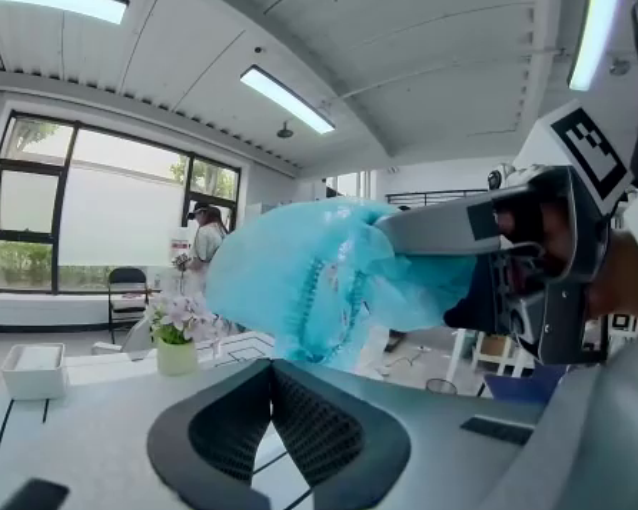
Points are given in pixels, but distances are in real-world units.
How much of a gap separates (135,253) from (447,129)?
4507 millimetres

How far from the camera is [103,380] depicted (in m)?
0.287

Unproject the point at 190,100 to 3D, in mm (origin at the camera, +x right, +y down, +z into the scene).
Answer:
(-1444, -1900, 1959)

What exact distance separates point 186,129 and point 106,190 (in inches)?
53.43

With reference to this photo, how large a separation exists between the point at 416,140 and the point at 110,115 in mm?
4123

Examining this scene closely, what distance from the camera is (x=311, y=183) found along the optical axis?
4825mm

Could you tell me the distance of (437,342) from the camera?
302.3cm

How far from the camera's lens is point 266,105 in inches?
88.48

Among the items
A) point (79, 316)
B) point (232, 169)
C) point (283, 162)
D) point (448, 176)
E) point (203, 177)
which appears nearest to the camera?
point (79, 316)

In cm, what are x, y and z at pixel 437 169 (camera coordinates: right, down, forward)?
(406.6, -283.1, 690.4)

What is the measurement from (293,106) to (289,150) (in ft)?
5.893

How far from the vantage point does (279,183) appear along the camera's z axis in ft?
13.213

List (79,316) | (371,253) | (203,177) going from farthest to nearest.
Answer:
(203,177)
(79,316)
(371,253)

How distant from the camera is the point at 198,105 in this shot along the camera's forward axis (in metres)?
2.063

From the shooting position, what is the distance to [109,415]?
0.217 m

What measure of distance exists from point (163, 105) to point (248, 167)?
1.678 metres

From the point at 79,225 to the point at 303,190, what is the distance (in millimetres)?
4079

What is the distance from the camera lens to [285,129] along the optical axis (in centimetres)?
226.6

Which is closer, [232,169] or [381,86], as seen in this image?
[381,86]

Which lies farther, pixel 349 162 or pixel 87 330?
pixel 349 162

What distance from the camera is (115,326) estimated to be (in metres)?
1.784

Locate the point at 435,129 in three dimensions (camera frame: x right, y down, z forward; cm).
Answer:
(163.0, -165.3, 262.0)

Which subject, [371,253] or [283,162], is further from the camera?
[283,162]
